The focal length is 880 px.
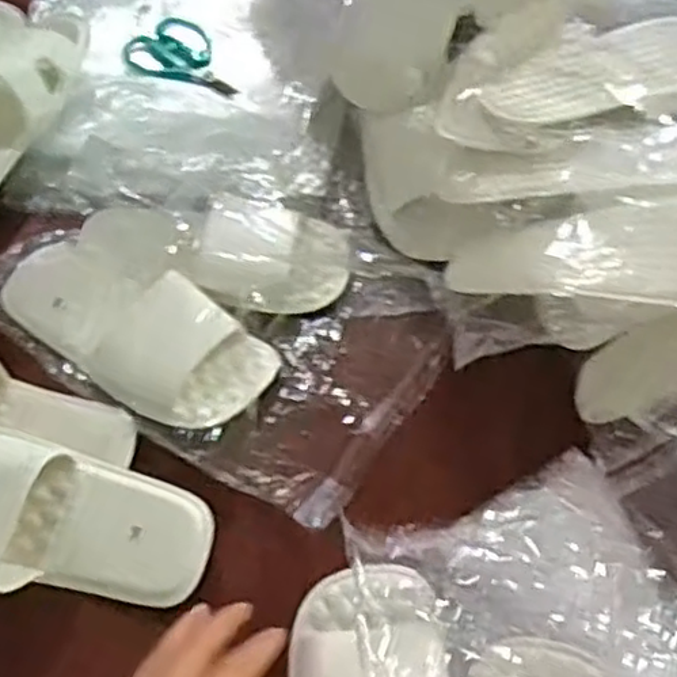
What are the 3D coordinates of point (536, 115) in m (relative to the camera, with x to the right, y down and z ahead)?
(0.154, -0.174, 0.691)

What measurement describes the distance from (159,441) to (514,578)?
0.269 meters

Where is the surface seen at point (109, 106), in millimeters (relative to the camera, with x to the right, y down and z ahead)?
(-188, -190, 706)

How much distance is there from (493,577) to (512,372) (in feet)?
0.624

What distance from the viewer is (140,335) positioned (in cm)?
64.9

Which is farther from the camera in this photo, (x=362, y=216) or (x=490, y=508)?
(x=362, y=216)

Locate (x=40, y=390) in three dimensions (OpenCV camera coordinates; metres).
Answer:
(-0.230, 0.040, 0.664)

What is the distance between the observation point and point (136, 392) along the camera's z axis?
2.101 ft

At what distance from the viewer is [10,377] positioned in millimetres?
660

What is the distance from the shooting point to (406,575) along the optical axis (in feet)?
1.690

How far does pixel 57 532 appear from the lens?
0.583m

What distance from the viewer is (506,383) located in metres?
0.658

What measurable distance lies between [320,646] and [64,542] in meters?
0.185

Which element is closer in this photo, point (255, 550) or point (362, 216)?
point (255, 550)

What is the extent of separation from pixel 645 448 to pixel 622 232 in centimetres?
15.7

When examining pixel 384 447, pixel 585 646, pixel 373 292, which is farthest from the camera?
pixel 373 292

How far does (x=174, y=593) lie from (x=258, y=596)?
0.055 m

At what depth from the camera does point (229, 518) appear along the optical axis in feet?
1.940

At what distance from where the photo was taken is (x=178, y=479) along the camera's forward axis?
61.8cm

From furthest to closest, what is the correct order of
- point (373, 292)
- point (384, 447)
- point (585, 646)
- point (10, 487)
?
point (373, 292)
point (384, 447)
point (10, 487)
point (585, 646)

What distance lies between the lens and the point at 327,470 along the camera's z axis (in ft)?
2.048

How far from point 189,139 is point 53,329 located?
202mm

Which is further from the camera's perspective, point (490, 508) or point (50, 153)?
point (50, 153)
